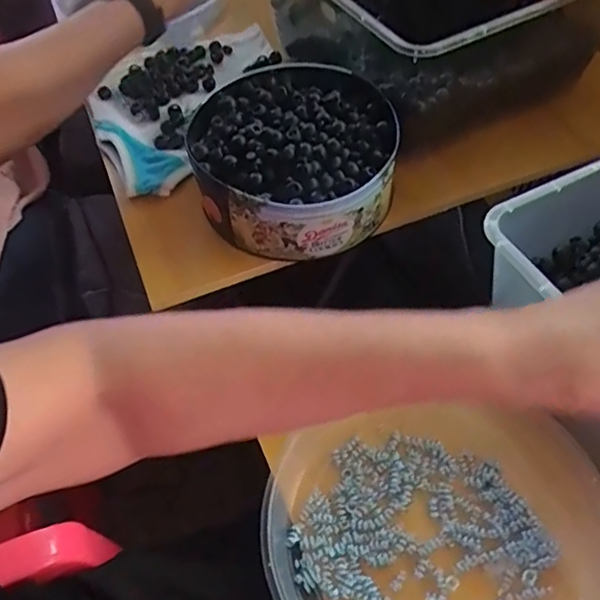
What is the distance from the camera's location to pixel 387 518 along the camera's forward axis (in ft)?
1.403

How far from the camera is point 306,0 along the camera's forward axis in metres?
0.677

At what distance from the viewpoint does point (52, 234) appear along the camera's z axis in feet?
2.201

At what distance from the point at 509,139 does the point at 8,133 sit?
48.5 cm

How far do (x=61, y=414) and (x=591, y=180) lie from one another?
40.4 cm

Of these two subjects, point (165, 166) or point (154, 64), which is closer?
point (165, 166)

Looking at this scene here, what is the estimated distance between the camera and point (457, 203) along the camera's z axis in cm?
58.0

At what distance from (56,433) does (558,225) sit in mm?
394

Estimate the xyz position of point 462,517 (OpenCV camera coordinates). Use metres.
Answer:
(0.119, 0.159, 0.426)

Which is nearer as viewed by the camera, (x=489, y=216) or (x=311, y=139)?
(x=489, y=216)

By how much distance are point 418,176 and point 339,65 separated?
0.136 m

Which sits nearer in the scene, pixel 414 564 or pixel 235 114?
pixel 414 564

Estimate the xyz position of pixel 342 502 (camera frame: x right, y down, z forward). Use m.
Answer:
(0.032, 0.152, 0.436)

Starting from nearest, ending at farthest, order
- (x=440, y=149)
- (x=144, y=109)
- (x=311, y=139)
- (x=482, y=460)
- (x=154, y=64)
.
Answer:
(x=482, y=460), (x=311, y=139), (x=440, y=149), (x=144, y=109), (x=154, y=64)

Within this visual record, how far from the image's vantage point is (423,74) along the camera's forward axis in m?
0.563

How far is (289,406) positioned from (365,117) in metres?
0.346

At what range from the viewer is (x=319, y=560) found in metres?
0.414

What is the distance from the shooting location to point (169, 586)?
45.5cm

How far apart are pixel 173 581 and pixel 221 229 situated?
30.1 cm

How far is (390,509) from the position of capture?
0.432 m

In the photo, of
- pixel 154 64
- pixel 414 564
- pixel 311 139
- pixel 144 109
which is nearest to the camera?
pixel 414 564

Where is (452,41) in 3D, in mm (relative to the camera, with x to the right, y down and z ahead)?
(124, -210, 473)

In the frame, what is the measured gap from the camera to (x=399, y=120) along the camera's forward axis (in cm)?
52.8
